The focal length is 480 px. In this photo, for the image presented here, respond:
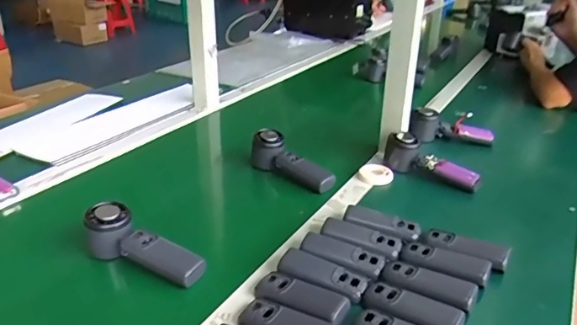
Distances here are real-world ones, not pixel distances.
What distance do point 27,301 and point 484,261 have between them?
2.491 ft

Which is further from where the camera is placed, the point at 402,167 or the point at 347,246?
the point at 402,167

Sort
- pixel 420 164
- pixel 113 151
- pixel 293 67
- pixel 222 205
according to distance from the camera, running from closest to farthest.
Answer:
pixel 420 164, pixel 113 151, pixel 222 205, pixel 293 67

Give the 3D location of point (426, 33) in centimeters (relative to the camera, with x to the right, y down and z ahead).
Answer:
(76.4, -71.3, 266.7)

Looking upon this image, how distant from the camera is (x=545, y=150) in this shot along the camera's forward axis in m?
1.026

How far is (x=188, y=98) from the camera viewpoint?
3.538 feet

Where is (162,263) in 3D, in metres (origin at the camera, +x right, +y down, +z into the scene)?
(-0.147, 0.119, 0.565)

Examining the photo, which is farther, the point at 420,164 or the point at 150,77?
the point at 150,77

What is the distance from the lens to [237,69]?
1.391 metres

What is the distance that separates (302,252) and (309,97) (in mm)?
1149

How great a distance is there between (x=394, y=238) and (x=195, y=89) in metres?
0.620

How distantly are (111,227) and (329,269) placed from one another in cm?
27.1

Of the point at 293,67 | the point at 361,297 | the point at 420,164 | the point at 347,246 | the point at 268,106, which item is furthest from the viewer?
the point at 268,106

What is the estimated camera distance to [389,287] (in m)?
0.543

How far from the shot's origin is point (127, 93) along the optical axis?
1167 mm

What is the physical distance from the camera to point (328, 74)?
1700mm

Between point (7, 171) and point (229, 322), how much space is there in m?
0.544

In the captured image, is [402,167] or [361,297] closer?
[361,297]

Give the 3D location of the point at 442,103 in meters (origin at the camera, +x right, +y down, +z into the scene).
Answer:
(0.424, -0.161, 1.332)

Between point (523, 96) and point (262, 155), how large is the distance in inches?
29.02

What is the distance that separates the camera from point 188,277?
1.814 feet

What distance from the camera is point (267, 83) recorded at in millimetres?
1360

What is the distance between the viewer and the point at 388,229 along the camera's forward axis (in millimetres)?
641
